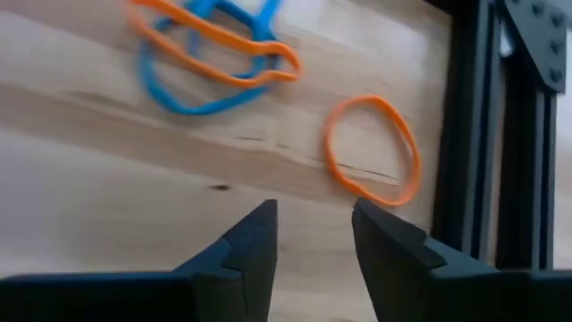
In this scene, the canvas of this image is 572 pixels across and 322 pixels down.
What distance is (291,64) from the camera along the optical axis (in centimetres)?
14.0

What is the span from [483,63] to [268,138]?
138mm

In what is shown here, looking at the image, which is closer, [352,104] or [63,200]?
[63,200]

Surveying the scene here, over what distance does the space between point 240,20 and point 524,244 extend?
8.02 inches

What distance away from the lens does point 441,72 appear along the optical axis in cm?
18.3

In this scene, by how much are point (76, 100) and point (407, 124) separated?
16.4 cm

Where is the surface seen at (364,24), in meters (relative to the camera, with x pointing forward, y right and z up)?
(0.167, 0.042, 0.079)

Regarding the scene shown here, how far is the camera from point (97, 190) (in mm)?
114

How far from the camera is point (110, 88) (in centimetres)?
12.0

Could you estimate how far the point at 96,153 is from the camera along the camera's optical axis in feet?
0.379

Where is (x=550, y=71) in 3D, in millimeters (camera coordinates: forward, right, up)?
(189, 170, 59)

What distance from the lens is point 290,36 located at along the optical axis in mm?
150

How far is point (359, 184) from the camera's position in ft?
0.506

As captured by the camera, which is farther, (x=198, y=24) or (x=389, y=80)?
(x=389, y=80)

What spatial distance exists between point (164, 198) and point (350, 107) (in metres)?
0.103

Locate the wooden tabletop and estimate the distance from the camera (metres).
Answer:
[106, 206], 0.115 metres

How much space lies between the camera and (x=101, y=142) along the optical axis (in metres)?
0.117

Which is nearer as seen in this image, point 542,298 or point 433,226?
point 542,298
